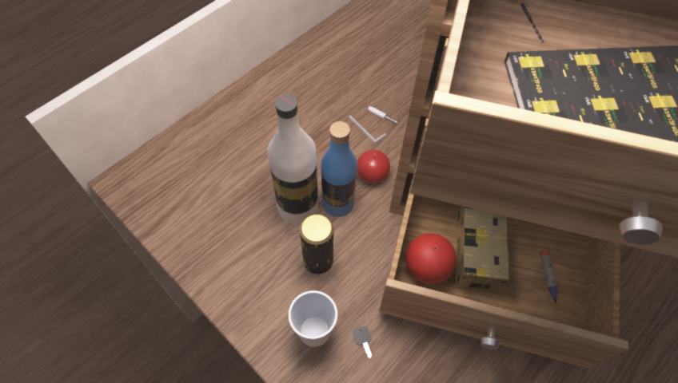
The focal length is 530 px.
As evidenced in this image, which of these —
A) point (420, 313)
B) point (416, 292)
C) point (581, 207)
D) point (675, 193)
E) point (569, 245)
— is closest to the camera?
point (675, 193)

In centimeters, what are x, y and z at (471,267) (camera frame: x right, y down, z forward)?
(21.0, 12.1, 84.5)

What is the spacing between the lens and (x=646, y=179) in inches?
14.84

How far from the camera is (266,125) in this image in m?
1.086

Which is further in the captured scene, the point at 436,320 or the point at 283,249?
the point at 283,249

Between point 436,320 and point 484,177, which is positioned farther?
point 436,320

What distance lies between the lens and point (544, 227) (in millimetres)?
956

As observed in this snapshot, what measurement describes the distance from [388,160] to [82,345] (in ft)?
4.427

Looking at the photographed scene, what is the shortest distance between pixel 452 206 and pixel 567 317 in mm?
266

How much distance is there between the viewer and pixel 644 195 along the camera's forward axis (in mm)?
392

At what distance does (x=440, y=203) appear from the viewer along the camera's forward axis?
0.978 meters

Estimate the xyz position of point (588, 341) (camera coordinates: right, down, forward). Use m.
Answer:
(0.346, 0.208, 0.739)

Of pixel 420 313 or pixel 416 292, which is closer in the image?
pixel 416 292

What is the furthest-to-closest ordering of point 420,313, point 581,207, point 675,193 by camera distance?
point 420,313 > point 581,207 > point 675,193

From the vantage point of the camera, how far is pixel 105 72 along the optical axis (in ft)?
2.935

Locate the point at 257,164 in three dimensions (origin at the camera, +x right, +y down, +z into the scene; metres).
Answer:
(-0.158, -0.052, 1.039)

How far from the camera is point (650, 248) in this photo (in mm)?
450

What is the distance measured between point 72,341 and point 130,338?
0.631ft

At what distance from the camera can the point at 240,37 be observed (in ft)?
3.507

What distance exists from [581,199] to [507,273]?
448 mm

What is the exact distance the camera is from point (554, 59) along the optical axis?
541 mm

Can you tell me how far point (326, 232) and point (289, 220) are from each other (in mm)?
164

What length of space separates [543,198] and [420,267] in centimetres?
43.6
